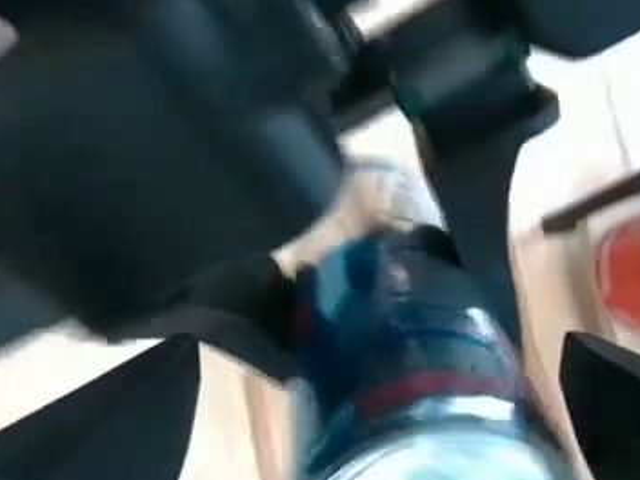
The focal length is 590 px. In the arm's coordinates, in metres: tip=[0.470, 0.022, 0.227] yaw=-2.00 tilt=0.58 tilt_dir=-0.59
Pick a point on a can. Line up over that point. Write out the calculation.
Can: at (422, 431)
Spot straight below the gripper: (391, 362)
Offset right in the picture: about 0.003 m
Offset up in the picture: about -0.012 m
Picture right, in the arm's axes = (cos(yaw), sin(yaw)) = (cos(-2.00), sin(-2.00)) = (-0.416, -0.909)
Picture up, in the arm's axes = (-sin(yaw), cos(yaw)) = (0.909, -0.416)
Move = offset right * picture right + offset up * picture up = 0.003 * (-0.416, -0.909) + (-0.012) * (0.909, -0.416) = (-0.012, 0.002) m
New position = tip + move = (0.470, 0.022) + (-0.012, 0.002) = (0.458, 0.024) m
Length of the move = sqrt((-0.012)^2 + 0.002^2) = 0.012 m
Lined up already (within 0.02 m)? 0.012 < 0.02, so yes
